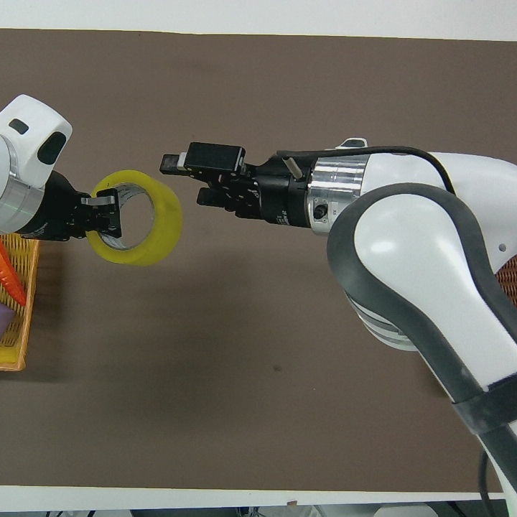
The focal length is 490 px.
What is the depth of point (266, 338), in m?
0.84
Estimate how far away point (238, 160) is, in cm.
48.1
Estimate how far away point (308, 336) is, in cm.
84.4
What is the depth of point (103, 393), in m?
0.84
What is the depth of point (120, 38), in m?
0.88
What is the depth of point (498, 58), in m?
0.89
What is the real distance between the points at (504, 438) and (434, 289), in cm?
9.3
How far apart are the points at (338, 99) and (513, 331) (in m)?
0.68
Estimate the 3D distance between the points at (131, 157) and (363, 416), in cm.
59.9
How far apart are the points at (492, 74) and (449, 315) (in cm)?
77.9
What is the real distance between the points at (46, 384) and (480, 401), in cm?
70.1
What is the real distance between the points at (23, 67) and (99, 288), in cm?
41.9
